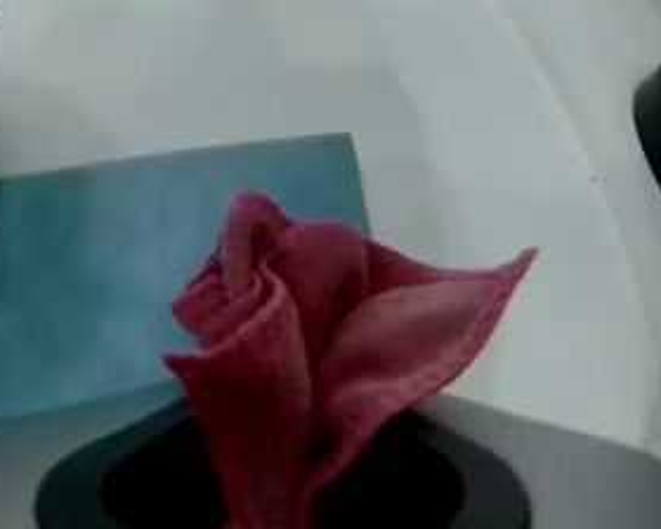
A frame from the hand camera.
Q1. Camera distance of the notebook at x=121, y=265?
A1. Approximately 128 mm.

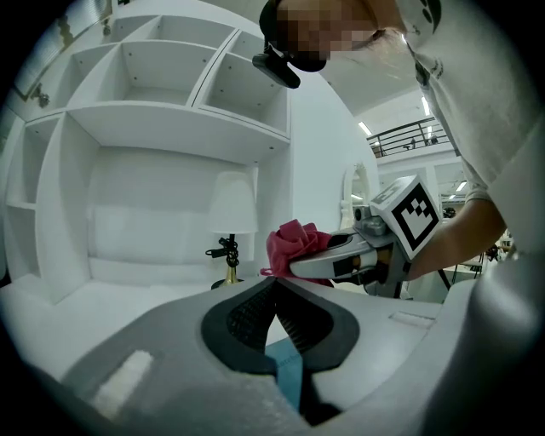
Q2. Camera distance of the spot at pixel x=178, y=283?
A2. Approximately 369 mm.

